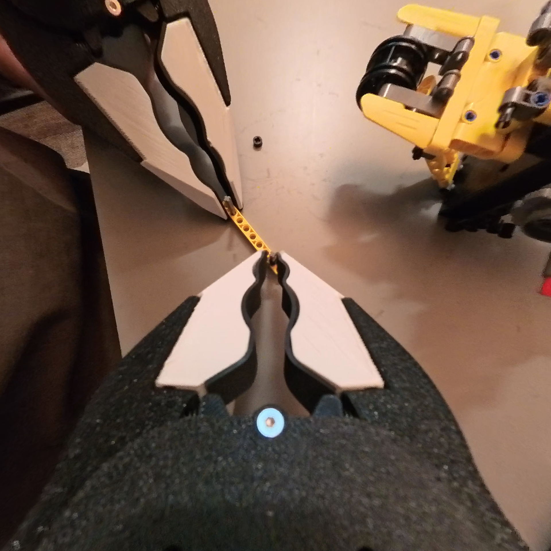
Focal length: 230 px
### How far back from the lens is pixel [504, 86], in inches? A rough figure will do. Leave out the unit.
4

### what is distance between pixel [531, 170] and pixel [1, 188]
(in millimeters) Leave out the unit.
309

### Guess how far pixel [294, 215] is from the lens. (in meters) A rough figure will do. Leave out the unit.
0.18

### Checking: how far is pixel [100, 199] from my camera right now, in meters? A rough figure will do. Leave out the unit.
0.19

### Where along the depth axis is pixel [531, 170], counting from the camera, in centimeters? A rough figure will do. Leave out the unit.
11

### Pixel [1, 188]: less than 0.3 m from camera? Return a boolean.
true

